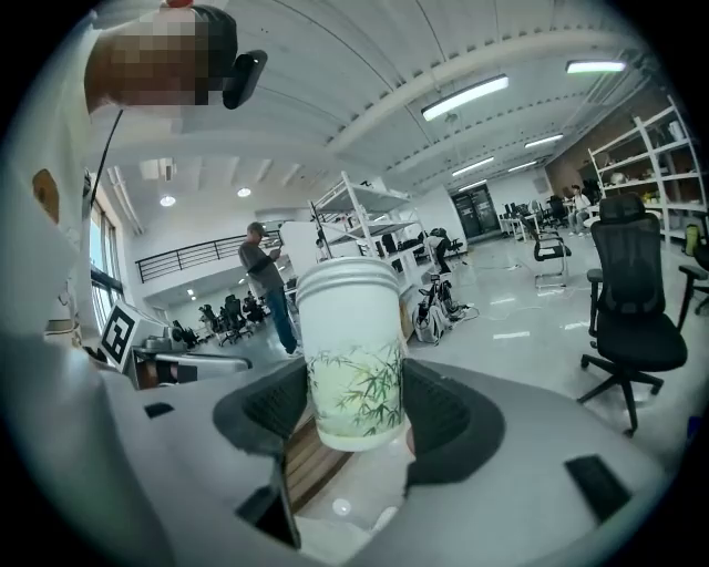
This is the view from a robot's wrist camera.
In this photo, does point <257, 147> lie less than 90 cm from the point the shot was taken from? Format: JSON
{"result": false}
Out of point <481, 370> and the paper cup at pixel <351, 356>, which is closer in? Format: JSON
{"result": "paper cup at pixel <351, 356>"}
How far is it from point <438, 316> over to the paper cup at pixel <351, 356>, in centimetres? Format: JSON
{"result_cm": 187.8}
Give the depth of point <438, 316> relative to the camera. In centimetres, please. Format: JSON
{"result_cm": 168.4}
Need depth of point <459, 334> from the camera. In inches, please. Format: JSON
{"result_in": 63.1}
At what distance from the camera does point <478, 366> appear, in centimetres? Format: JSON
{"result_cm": 110.3}
